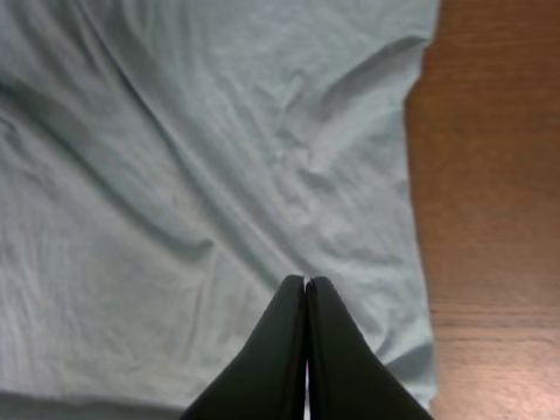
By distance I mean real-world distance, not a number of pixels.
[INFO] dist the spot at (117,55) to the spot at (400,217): 0.243 metres
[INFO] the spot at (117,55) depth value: 0.294 metres
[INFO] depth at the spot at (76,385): 0.315 metres
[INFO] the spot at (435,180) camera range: 0.253 metres
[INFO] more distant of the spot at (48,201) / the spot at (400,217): the spot at (48,201)
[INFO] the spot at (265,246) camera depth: 0.278 metres
